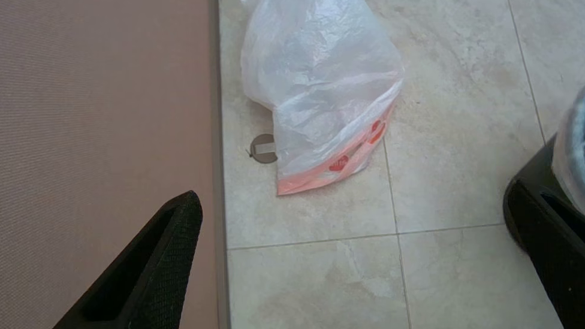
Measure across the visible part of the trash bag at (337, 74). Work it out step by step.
Physical size ≈ 26.4 cm
Opposite edges: (256, 101), (399, 55)
Apparent size = √((399 - 256)² + (101 - 55)²) = 150 px
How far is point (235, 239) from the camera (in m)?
0.666
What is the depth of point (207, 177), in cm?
61.4
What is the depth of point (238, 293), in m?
0.644
